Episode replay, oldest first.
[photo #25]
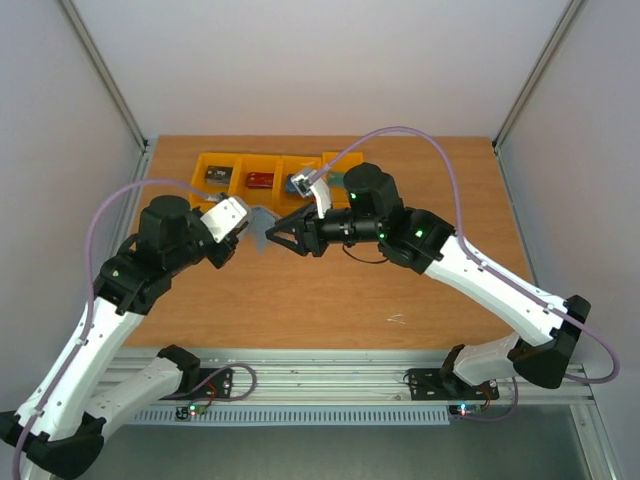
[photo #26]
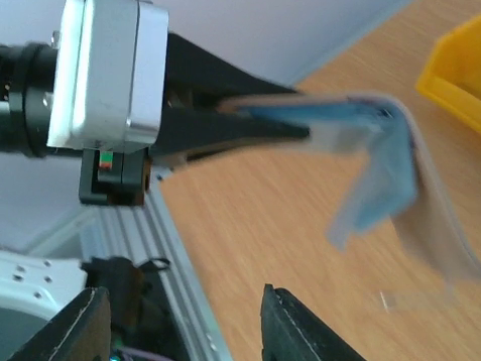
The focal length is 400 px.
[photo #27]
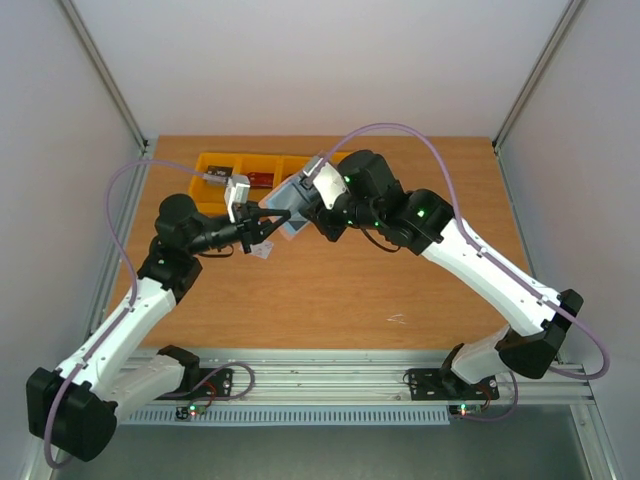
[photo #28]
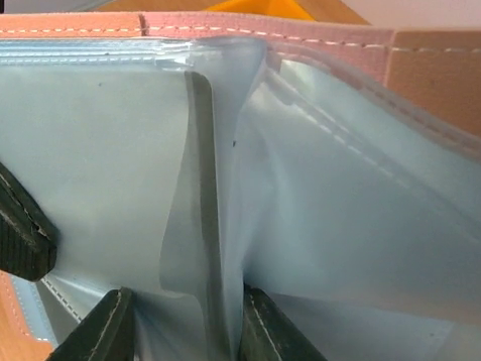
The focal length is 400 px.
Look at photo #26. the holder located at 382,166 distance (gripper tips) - 127 mm.
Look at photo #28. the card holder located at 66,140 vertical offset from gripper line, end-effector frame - 42 mm up.
